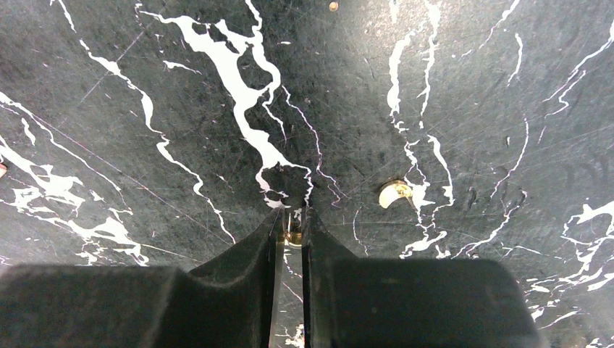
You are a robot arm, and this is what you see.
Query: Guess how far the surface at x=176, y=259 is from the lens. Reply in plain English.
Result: Maybe 178 mm.
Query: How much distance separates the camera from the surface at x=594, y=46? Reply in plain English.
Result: The camera is 97 mm from the surface at x=594, y=46.
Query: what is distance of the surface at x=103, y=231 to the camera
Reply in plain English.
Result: 161 mm from the camera.
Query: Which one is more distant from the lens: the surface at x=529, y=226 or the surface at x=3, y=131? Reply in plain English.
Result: It's the surface at x=529, y=226.
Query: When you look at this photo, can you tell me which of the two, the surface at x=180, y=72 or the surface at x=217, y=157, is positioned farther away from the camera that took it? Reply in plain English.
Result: Farther: the surface at x=217, y=157
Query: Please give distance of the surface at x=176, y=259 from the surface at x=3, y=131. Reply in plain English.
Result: About 97 mm, straight-line.
